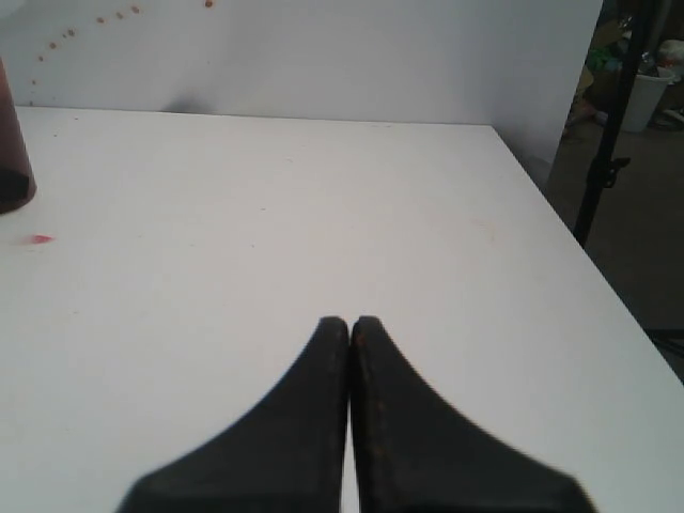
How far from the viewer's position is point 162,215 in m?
0.48

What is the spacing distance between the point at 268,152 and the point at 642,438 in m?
0.45

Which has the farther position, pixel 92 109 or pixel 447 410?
pixel 92 109

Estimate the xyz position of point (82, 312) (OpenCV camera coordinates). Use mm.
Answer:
(-181, 55, 372)

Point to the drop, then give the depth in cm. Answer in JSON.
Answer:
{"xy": [40, 239], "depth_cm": 43.7}

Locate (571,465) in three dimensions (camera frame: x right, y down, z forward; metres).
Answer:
(0.130, 0.131, 0.301)

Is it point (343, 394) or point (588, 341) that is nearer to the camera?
point (343, 394)

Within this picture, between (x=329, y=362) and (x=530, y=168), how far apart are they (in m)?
0.72

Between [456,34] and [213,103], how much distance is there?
31.6 centimetres

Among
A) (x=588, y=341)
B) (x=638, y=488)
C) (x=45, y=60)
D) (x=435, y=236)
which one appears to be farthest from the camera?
(x=45, y=60)

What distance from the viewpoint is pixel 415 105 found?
69.3cm

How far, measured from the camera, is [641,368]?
36.8cm

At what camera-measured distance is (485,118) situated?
2.317ft

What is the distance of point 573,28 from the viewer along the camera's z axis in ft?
2.09

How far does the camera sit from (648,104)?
2.76 metres

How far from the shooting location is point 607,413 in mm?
334

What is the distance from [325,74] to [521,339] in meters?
0.42

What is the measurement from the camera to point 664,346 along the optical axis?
1347 millimetres
